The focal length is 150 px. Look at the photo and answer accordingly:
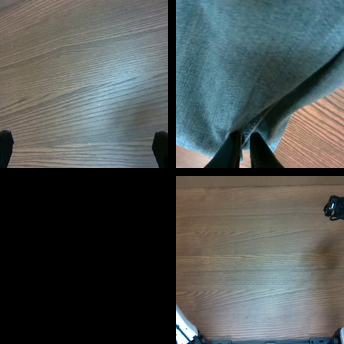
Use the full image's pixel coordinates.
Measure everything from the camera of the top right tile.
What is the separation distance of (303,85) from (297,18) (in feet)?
0.18

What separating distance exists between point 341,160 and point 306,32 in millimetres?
168

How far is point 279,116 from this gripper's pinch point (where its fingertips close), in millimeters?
61

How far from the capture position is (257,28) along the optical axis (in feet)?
0.38

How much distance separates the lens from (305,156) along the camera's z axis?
204 millimetres

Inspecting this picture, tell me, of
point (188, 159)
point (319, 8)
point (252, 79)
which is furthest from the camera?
point (188, 159)

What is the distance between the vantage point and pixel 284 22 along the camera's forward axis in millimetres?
115

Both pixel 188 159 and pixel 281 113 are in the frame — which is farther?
pixel 188 159

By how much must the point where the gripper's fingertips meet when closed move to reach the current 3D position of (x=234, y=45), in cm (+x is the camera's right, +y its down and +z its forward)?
(-1.1, -6.6, 2.7)

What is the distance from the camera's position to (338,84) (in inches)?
5.45

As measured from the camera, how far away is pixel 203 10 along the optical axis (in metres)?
0.12

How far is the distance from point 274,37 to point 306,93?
0.06 m

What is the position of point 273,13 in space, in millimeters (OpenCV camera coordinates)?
(10, -52, 112)

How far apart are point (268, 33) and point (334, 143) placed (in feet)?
0.49

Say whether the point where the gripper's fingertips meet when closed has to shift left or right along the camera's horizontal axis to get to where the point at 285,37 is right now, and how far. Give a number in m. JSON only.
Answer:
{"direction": "right", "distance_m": 0.030}

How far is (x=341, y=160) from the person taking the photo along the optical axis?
0.20 m

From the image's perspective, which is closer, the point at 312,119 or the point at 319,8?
the point at 319,8

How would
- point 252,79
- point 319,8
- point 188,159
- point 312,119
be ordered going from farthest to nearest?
1. point 188,159
2. point 312,119
3. point 252,79
4. point 319,8

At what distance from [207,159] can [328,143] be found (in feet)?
0.64

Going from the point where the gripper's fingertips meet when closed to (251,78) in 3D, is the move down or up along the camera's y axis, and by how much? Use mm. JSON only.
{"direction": "up", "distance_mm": 39}

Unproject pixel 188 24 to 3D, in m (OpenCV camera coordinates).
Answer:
(-0.059, -0.049, 0.119)

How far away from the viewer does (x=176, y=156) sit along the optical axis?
0.27m

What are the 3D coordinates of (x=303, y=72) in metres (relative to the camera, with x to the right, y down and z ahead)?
(0.036, -0.010, 0.132)

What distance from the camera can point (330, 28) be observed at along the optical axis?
0.12 meters

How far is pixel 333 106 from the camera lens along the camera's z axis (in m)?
0.15

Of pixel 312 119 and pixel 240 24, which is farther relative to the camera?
pixel 312 119
